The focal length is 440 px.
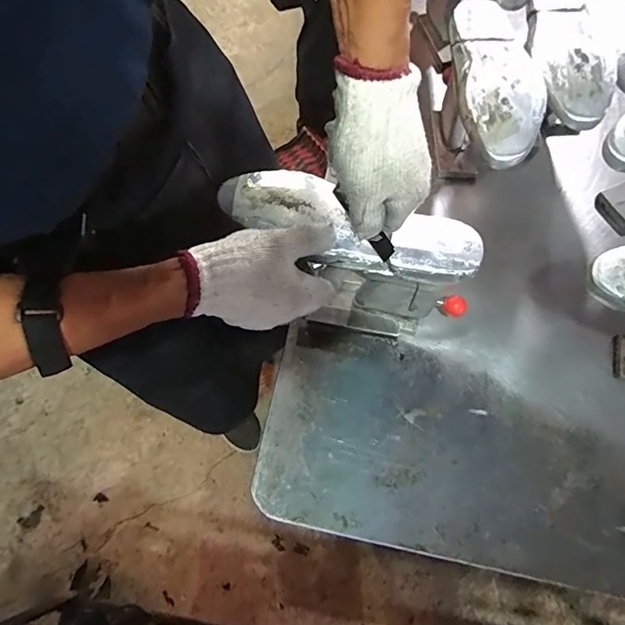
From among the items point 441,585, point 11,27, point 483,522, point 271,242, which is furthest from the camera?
point 441,585

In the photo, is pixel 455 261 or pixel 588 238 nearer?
pixel 455 261

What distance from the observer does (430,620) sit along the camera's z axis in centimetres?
107.9

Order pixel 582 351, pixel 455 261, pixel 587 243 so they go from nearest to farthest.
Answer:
pixel 455 261 → pixel 582 351 → pixel 587 243

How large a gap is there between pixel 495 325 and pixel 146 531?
1.05 m

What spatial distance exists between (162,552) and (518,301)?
1059mm

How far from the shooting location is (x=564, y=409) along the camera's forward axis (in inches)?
20.98

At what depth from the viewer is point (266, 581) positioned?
1093 mm

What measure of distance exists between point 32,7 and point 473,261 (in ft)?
1.21

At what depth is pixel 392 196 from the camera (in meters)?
0.33

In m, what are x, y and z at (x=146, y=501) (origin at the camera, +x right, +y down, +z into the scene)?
(-0.446, 0.509, 1.180)

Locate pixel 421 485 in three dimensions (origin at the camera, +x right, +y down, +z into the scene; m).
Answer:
(0.126, 0.199, 0.503)

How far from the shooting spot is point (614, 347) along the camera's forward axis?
55.6cm

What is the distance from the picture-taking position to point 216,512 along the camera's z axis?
3.845 ft

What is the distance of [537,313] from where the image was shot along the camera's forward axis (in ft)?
1.91

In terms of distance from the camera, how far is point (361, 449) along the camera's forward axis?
0.52 m

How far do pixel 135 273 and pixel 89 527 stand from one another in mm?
1103

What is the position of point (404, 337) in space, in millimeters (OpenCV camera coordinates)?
(119, 33, 567)

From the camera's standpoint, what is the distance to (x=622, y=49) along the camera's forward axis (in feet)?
1.70

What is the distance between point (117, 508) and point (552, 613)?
1.13 meters

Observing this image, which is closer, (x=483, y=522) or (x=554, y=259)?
(x=483, y=522)

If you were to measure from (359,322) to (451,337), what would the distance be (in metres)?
0.12

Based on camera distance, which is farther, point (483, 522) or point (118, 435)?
point (118, 435)
